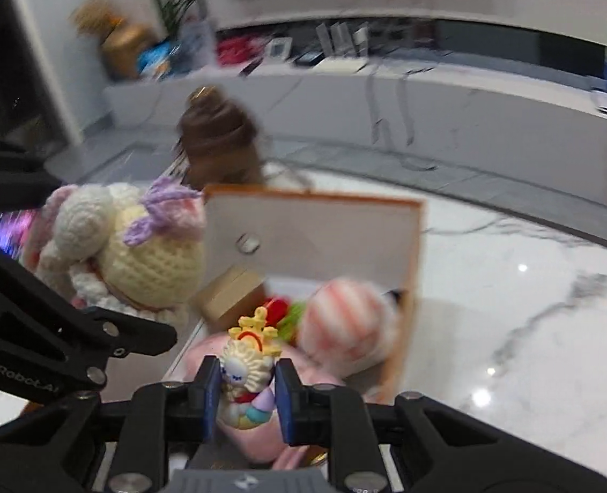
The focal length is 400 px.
The distance from the camera to the surface at (41, 193) exceeds that to the surface at (321, 398) by 0.07 meters.
Seen from the camera, the surface at (144, 107) lies at a depth of 2.12 meters.
Comparing how far the surface at (314, 129) and the surface at (382, 318) are from the camera, the farther is the surface at (314, 129).
When the surface at (338, 94) and the surface at (484, 140) are compared by distance to the camera, the closer is the surface at (484, 140).
